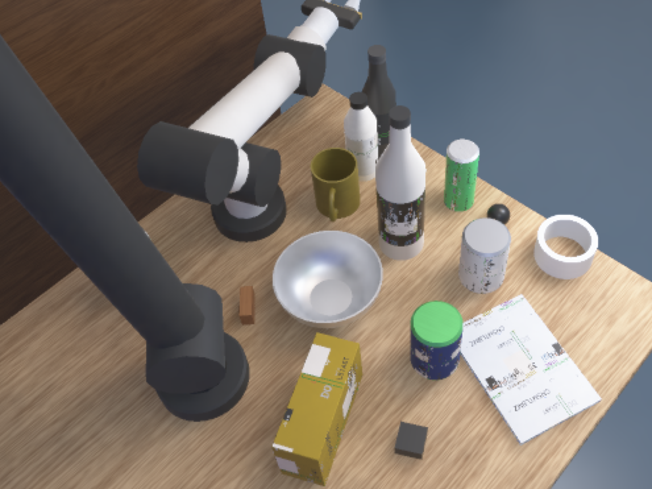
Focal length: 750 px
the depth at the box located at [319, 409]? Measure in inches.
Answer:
39.4 inches
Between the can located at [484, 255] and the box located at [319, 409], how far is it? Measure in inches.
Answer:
13.1 inches
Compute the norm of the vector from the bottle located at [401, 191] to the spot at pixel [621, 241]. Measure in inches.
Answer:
44.2 inches
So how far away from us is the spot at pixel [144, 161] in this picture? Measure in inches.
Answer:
41.3 inches
